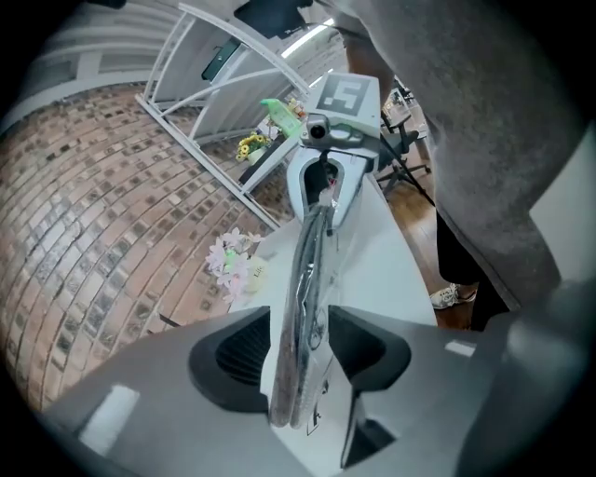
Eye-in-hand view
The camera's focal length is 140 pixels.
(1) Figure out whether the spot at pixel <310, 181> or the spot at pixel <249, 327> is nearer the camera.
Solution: The spot at pixel <249, 327>.
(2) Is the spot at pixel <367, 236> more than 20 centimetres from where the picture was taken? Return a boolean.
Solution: True
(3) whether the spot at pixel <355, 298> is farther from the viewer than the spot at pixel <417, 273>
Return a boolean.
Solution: True
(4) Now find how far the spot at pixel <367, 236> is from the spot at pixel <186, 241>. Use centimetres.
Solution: 60.7 centimetres.
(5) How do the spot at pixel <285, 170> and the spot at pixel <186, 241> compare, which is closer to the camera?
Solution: The spot at pixel <186, 241>.
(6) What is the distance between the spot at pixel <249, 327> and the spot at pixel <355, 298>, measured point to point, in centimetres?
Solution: 19.9 centimetres.
